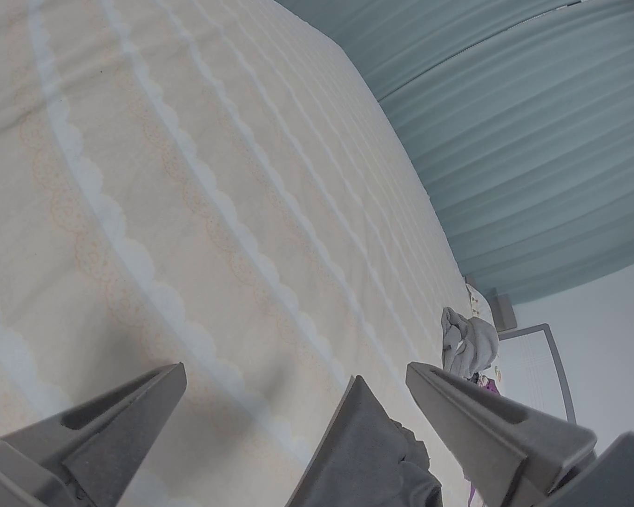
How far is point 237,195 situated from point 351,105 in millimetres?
556

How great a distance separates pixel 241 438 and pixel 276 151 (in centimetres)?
25.3

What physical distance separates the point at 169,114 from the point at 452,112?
60.78 inches

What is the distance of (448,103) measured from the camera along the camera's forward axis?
3.838 feet

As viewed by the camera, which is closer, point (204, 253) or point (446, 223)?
point (204, 253)

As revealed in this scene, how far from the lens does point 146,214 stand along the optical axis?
12.1 cm

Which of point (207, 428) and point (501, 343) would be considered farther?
point (501, 343)

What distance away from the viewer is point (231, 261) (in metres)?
0.159

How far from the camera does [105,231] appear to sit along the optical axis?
99 millimetres

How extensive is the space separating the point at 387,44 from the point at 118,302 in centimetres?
170.6

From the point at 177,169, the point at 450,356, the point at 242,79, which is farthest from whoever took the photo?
the point at 450,356

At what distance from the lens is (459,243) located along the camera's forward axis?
1.527 meters

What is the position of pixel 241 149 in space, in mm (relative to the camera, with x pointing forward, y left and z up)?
(200, 67, 95)

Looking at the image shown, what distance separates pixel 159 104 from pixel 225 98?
79 millimetres

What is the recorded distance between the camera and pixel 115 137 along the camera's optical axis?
0.370 feet

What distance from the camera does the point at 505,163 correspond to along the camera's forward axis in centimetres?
118.3

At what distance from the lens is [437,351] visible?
0.470 m

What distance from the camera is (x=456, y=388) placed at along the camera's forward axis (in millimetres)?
65

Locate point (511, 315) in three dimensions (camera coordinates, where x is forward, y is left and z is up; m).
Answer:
(1.426, -1.376, -0.433)

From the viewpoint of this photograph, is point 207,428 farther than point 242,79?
No

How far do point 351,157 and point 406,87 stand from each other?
1232mm

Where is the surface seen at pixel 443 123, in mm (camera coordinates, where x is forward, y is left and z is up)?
(1236, -754, 759)

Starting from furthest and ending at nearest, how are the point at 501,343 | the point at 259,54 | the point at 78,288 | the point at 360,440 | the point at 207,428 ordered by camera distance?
1. the point at 501,343
2. the point at 259,54
3. the point at 360,440
4. the point at 207,428
5. the point at 78,288
